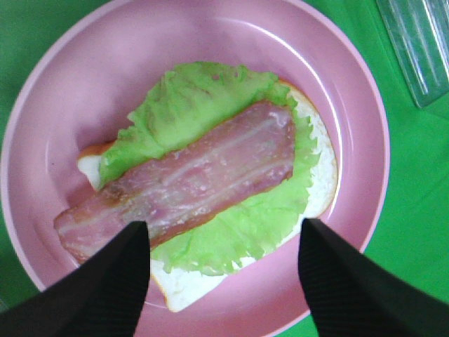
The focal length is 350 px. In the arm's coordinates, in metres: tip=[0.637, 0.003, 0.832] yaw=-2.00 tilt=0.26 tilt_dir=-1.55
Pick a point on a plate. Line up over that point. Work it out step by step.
Plate: pixel (97, 73)
Spot straight below the gripper: (191, 182)
Offset right in the picture ≈ -0.045 m
Offset up in the picture ≈ 0.054 m
Picture right, in the arm's axes = (cos(yaw), sin(yaw)) = (cos(-2.00), sin(-2.00)) = (-0.416, -0.909)
Picture up, in the arm's axes = (-sin(yaw), cos(yaw)) = (0.909, -0.416)
Move = offset right · picture right + offset up · picture up = -0.045 · (-0.416, -0.909) + 0.054 · (0.909, -0.416) = (0.068, 0.018) m
Goal = tip + move = (0.637, 0.003) + (0.068, 0.018) = (0.705, 0.021) m
Length of the move = √(0.068² + 0.018²) = 0.070 m
Lined up before moving (within 0.02 m)? 0.070 ≥ 0.02, so no
